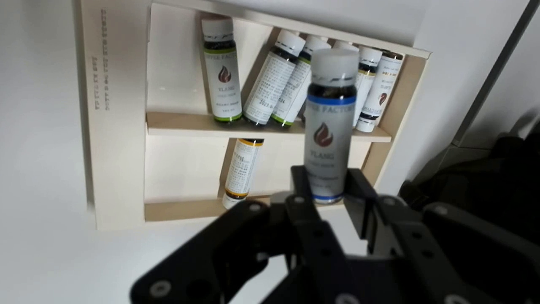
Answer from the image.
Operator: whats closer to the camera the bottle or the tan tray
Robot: the bottle
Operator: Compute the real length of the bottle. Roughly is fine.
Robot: 8 centimeters
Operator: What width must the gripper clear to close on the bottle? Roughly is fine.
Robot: 2 centimeters
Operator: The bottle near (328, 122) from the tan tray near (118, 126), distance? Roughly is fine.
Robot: 15 centimeters
